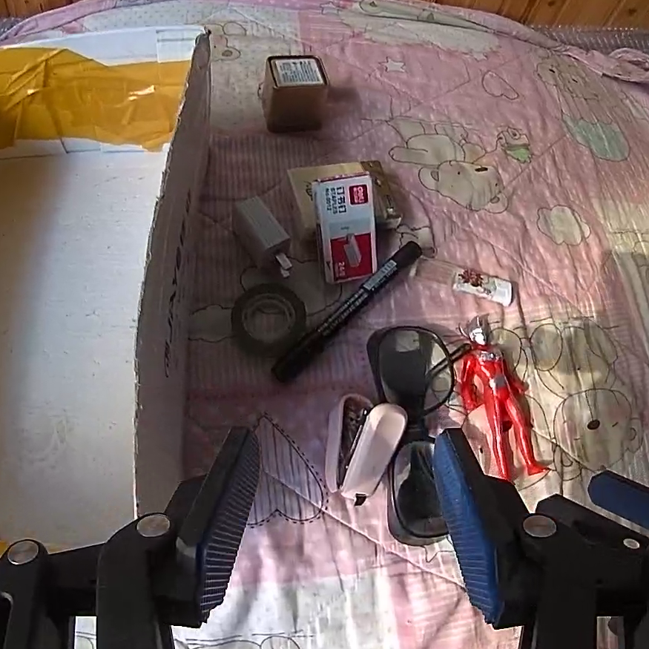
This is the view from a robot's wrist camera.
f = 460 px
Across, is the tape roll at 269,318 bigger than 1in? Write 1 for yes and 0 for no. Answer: 1
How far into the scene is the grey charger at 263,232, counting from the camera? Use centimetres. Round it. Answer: 29cm.
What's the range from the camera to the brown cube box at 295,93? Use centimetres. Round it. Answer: 33cm.
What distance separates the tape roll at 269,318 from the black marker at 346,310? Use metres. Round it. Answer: 0.05m.
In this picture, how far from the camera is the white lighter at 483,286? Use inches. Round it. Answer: 13in.
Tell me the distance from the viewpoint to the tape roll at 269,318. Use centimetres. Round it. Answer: 30cm.
